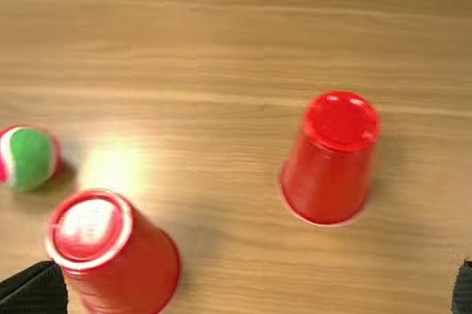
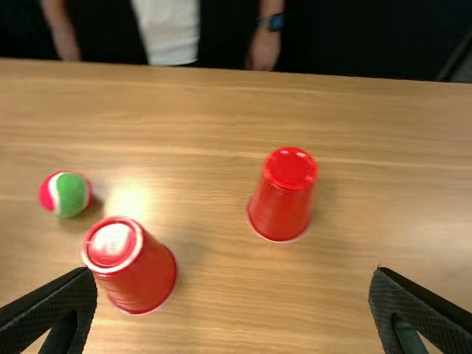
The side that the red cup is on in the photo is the left.
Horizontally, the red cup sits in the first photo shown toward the left.
